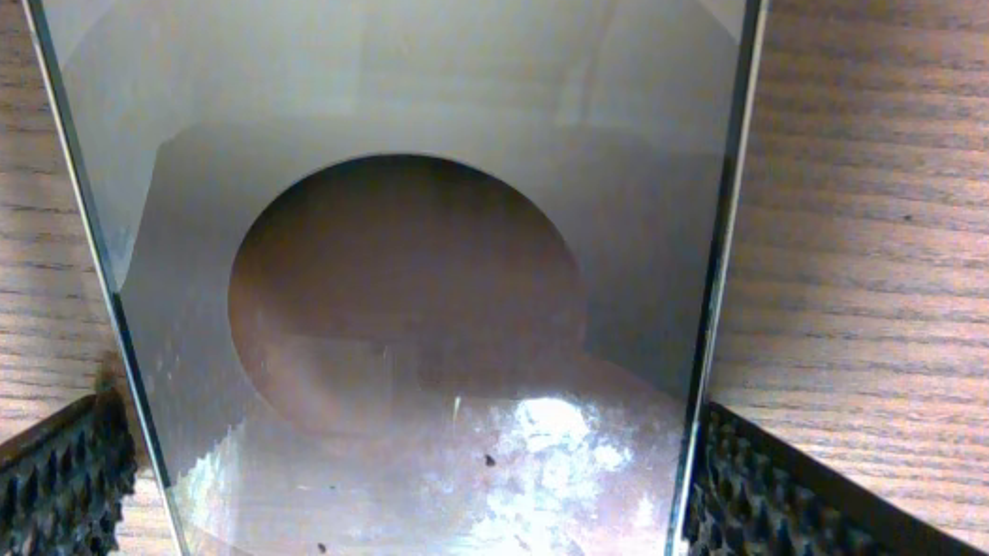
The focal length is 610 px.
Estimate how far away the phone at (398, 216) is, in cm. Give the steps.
Actual size ≈ 8.1 cm
Endpoints: (83, 216), (732, 216)
Size in pixels = 732 − 83 = 649 px
Distance = focal length × actual size / size in pixels = 610 × 8.1 / 649 = 7.6 cm
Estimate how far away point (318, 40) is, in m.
0.068
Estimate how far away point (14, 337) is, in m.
0.092
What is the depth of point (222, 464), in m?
0.092
